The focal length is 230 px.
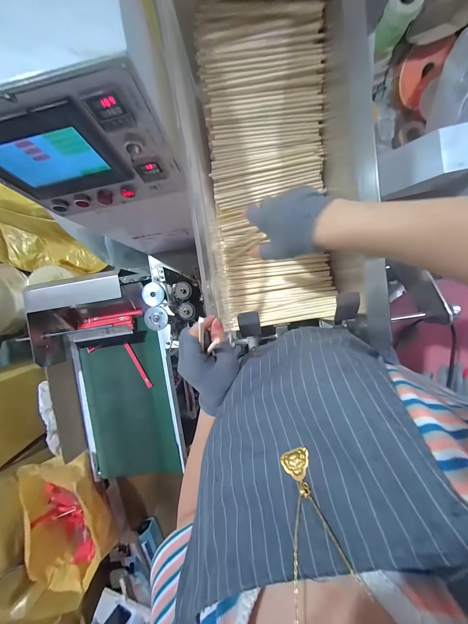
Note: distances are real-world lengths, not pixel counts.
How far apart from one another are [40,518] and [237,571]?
51.94 inches

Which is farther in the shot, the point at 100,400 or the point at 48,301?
the point at 100,400

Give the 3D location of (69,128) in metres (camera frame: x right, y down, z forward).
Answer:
(-0.228, -0.255, 0.314)

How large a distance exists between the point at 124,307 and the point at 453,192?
1163mm

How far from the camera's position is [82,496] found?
90.4 cm

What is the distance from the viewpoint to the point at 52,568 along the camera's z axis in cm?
87.6

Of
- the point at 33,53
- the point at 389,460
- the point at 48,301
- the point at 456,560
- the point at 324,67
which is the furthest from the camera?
the point at 48,301

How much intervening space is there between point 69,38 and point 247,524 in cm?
50.7

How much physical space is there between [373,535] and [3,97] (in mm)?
536

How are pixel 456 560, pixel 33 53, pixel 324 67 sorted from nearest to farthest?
1. pixel 456 560
2. pixel 33 53
3. pixel 324 67

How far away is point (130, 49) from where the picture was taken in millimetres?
250

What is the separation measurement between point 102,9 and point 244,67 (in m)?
0.23

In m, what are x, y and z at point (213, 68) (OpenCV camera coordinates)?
(-0.034, -0.406, 0.378)

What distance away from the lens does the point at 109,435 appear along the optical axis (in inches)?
40.66

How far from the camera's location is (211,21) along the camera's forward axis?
0.35 m

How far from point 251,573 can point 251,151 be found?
1.781 ft

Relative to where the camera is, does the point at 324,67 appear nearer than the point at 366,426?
No

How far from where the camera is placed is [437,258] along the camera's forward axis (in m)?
0.21

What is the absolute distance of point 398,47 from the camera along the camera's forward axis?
1.19 m

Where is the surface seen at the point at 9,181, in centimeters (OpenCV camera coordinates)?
(-38.8, -22.5, 39.2)

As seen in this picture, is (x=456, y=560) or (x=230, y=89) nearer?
(x=456, y=560)

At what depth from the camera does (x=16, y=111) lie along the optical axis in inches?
10.98

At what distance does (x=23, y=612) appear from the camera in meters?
1.38
